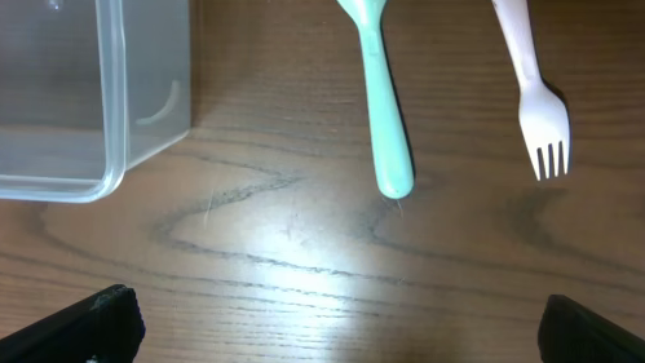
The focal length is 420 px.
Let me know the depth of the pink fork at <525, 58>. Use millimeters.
Approximately 227mm.
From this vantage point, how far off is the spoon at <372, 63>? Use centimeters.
That's 24.0cm.
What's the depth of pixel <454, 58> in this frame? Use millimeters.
I'd say 236mm.
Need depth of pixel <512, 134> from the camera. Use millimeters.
Depth: 243mm.
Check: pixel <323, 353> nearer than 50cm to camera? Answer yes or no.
yes
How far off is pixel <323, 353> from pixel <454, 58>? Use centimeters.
My estimate is 21.6cm.
